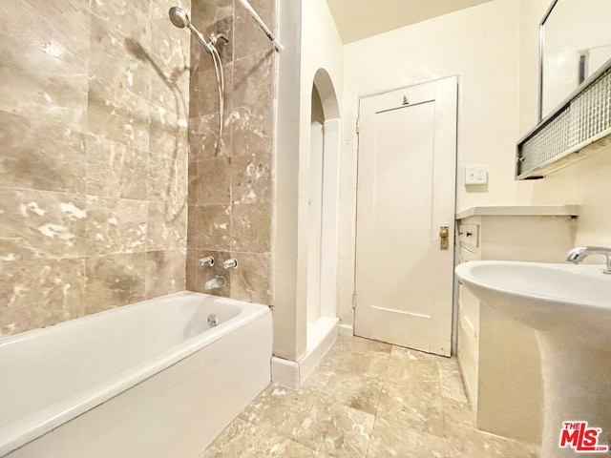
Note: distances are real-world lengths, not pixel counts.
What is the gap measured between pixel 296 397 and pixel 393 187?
143 centimetres

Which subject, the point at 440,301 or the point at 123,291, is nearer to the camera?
the point at 123,291

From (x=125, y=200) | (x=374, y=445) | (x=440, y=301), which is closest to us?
(x=374, y=445)

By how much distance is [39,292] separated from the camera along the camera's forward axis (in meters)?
0.95

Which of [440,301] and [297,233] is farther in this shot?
[440,301]

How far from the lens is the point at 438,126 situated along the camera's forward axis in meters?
1.58

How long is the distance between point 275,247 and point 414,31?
1814mm

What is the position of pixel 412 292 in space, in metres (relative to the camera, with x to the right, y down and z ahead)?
(0.75, 0.44, 1.65)

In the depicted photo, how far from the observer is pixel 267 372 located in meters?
1.27

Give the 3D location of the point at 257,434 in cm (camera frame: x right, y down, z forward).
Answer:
(-20, 83, 96)

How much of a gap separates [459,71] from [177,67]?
1.81m

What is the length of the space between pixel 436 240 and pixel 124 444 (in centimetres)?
174

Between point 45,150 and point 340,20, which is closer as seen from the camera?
point 45,150

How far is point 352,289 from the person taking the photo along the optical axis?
185cm

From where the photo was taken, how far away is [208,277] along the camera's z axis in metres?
1.47

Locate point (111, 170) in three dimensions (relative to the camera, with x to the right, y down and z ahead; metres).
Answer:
(-0.96, -0.29, 1.17)

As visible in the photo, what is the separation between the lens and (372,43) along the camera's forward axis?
1.81 meters

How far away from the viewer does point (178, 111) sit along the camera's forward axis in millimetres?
1481

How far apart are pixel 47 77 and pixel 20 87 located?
0.34 ft

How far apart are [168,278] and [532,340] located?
1.82m

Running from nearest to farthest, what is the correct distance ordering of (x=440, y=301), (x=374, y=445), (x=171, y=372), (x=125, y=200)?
(x=171, y=372), (x=374, y=445), (x=125, y=200), (x=440, y=301)

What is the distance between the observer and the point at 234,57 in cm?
138

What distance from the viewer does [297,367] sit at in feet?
4.09
